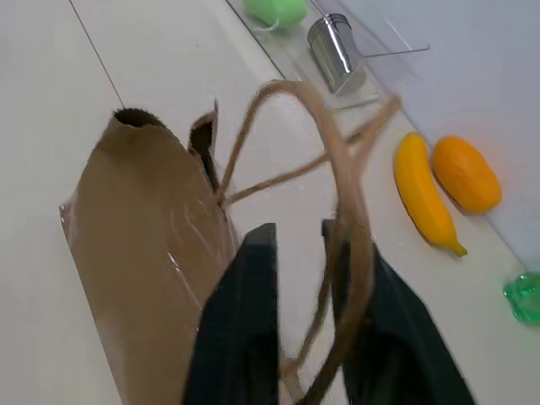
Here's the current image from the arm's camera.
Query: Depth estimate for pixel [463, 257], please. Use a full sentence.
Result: Pixel [463, 257] sits 42 cm from the camera.
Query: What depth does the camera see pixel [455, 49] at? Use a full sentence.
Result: The camera is separated from pixel [455, 49] by 44 cm.
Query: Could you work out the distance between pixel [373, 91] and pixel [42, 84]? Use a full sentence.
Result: The vector from pixel [373, 91] to pixel [42, 84] has a length of 43 cm.
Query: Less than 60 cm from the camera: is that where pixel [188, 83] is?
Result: yes
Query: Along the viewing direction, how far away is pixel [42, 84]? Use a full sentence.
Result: The z-distance from the camera to pixel [42, 84] is 28 cm.
